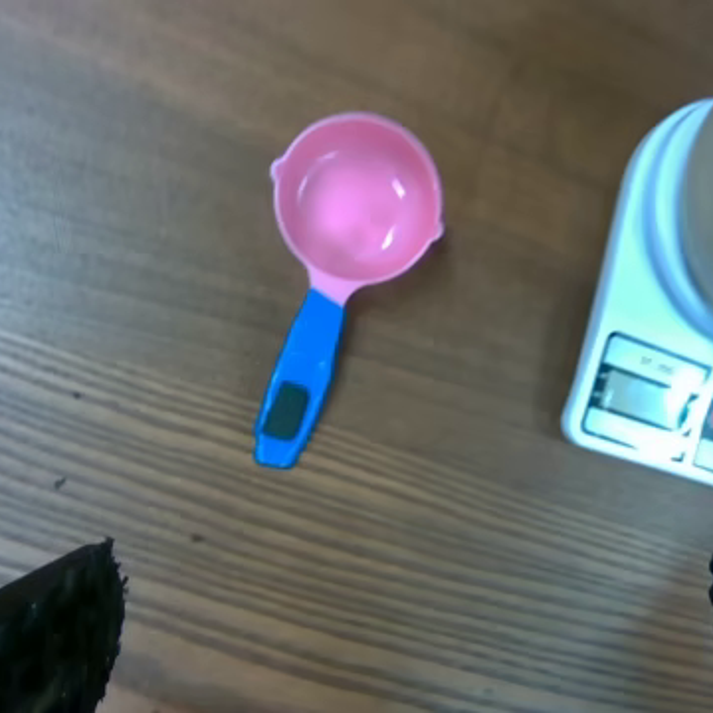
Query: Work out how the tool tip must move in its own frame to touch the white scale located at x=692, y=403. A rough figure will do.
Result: You'd move 6 in to the right, 4 in down and 9 in forward.
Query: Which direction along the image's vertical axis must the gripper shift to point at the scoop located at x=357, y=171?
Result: Up.
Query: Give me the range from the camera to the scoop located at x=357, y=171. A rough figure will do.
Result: About 12 in.
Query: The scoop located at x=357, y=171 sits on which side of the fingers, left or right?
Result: Left, judging by the image.
